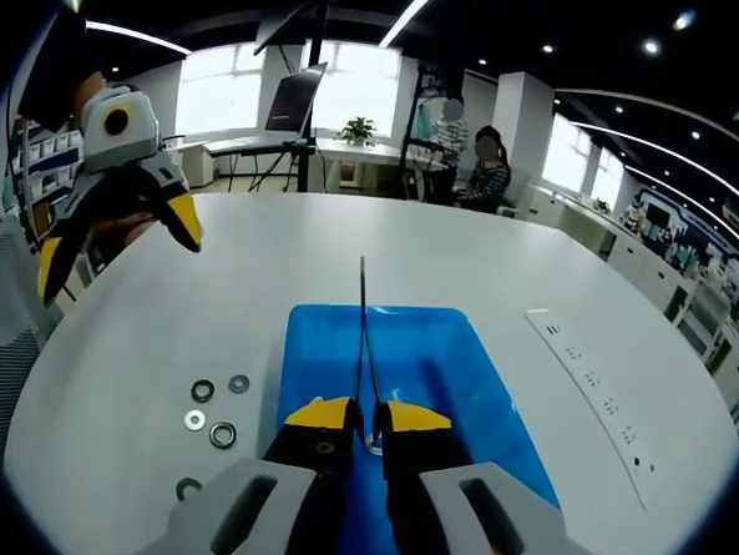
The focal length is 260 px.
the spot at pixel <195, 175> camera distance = 3123 millimeters
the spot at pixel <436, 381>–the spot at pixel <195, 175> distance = 4302 millimeters
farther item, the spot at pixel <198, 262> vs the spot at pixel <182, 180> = the spot at pixel <198, 262>
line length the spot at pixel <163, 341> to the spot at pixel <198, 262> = 138 millimeters
